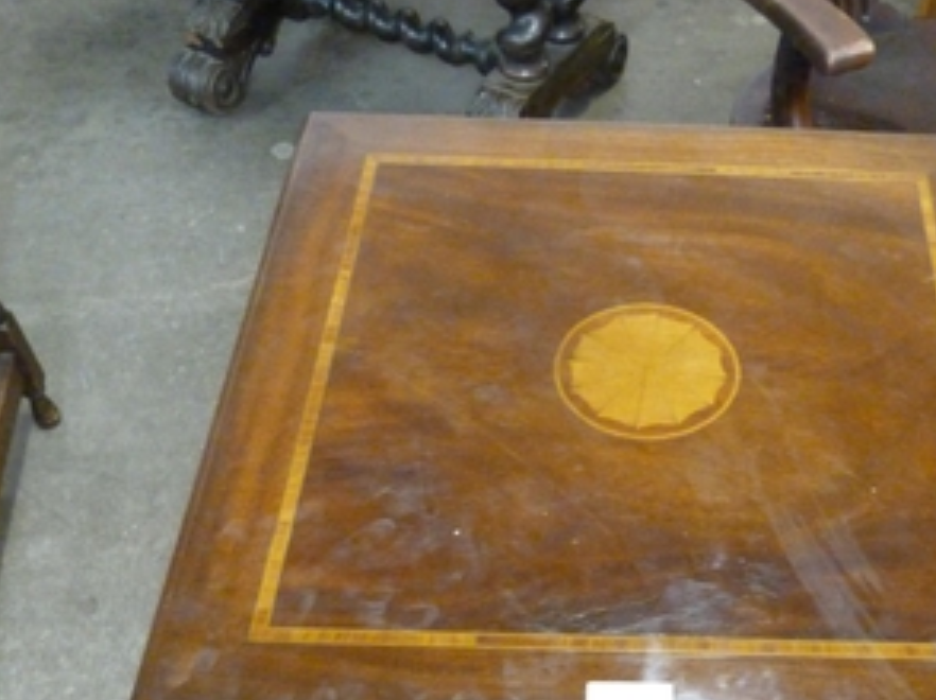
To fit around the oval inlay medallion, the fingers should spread eleven centimetres.
